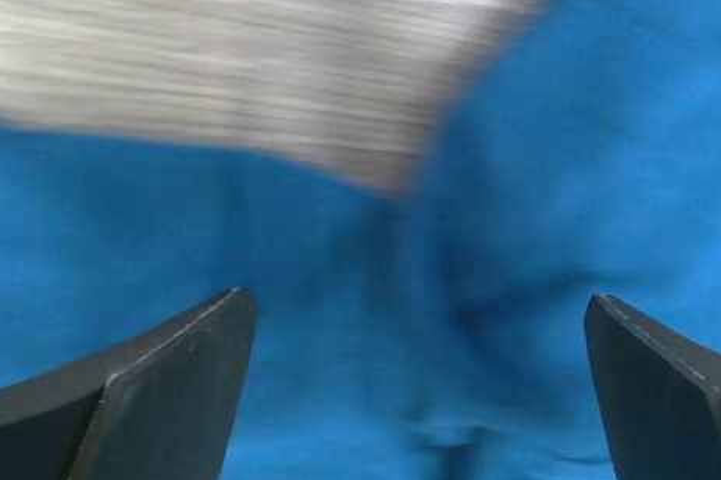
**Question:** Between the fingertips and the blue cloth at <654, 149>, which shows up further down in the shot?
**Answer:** The fingertips.

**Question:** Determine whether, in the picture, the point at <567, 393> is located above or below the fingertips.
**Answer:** Below.

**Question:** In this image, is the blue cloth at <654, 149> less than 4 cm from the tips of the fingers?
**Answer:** No.

